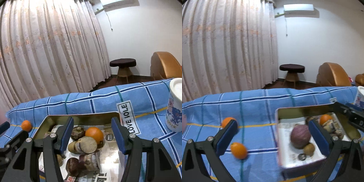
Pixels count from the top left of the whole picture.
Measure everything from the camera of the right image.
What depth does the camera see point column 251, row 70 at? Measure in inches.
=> Roughly 57.0 inches.
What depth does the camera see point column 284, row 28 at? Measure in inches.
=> Roughly 74.8 inches.
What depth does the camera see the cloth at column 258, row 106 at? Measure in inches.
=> Roughly 9.4 inches.
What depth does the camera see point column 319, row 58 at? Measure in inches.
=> Roughly 76.3 inches.
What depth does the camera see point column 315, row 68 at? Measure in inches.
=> Roughly 83.0 inches.
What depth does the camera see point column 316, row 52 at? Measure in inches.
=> Roughly 75.1 inches.
